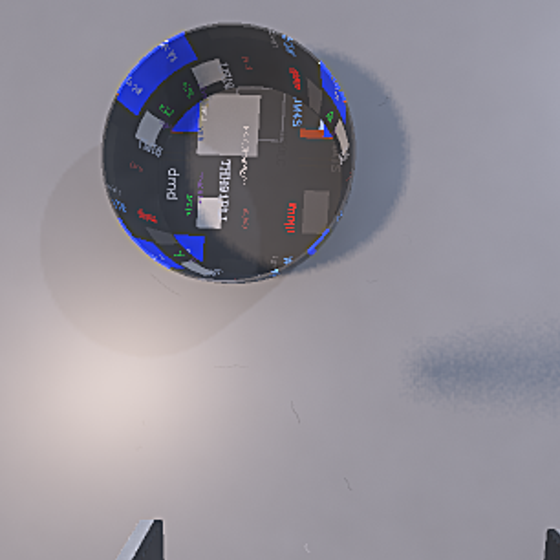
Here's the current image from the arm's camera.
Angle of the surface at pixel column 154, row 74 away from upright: 2°
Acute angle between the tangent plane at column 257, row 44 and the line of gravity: 3°
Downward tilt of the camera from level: 82°
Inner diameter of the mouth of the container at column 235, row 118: 4.7 in
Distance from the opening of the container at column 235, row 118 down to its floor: 2.1 in
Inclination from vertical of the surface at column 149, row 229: 6°
